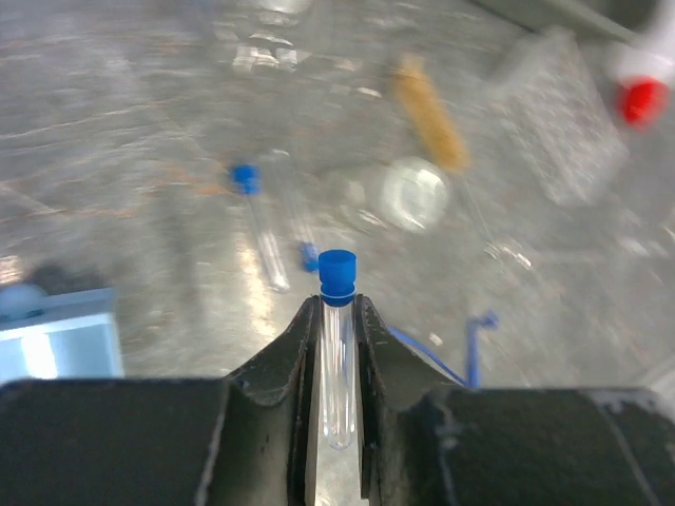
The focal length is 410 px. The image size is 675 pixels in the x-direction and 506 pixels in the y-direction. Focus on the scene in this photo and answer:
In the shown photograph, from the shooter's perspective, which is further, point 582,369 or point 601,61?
point 582,369

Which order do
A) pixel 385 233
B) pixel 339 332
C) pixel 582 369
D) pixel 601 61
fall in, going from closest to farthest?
pixel 339 332
pixel 385 233
pixel 601 61
pixel 582 369

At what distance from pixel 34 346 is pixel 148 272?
80mm

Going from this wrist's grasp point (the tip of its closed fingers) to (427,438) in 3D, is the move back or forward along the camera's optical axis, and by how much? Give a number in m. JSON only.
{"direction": "back", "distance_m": 0.109}

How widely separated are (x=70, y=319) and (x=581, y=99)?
17.99 inches

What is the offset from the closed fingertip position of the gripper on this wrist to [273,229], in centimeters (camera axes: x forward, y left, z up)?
(12.2, 4.4, 3.5)

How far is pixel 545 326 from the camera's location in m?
0.413

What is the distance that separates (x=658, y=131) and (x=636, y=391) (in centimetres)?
58.7

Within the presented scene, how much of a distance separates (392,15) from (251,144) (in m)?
0.147

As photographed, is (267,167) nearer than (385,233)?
Yes

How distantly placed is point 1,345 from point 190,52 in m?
0.178

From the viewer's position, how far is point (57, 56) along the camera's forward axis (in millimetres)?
210

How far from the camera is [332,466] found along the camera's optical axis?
309mm

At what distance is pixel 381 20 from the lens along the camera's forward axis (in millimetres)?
296

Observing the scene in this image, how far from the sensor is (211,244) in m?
0.254

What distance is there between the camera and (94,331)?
0.173 metres

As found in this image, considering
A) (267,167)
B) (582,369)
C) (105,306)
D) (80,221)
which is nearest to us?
(105,306)

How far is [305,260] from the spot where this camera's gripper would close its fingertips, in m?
0.133

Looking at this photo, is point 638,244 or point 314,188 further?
point 638,244

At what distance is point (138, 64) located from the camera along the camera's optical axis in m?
0.227

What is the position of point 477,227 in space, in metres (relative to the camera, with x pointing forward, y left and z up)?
(0.357, -0.115, 0.023)

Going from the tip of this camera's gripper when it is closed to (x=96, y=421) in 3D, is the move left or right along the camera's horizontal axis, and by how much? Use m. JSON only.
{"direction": "left", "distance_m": 0.018}

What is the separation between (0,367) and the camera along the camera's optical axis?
0.160 metres

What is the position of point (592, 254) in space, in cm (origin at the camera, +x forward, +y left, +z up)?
(44.0, -26.7, 0.0)

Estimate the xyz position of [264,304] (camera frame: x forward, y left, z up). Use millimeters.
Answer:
(273, 52, -33)

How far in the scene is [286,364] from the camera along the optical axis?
0.285 feet

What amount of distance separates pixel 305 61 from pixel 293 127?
4.4cm
